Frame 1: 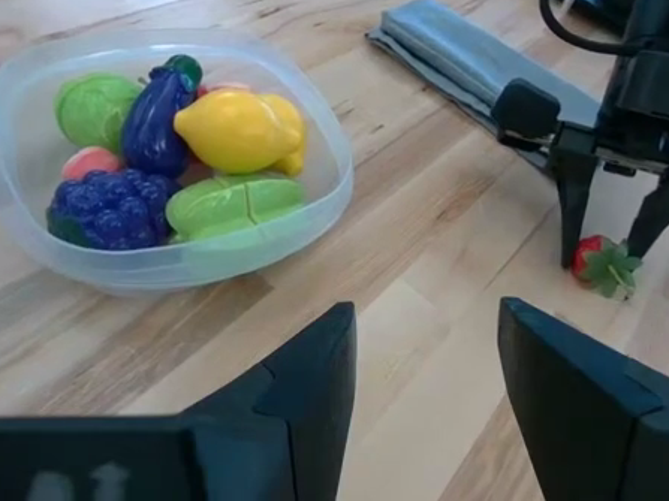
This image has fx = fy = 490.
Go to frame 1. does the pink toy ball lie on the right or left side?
left

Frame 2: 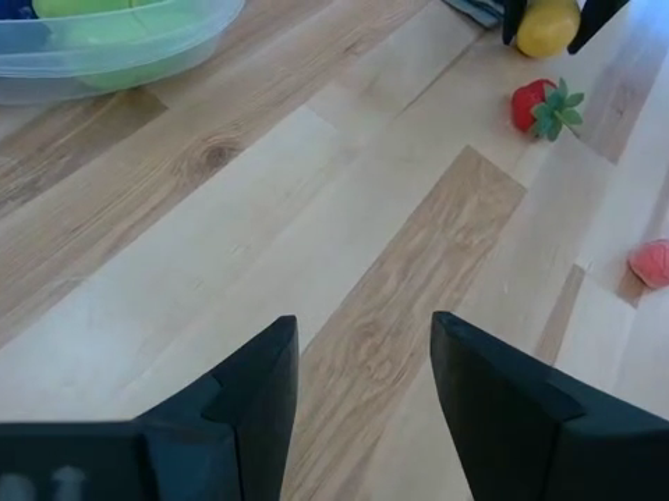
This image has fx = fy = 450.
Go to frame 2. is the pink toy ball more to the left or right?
right

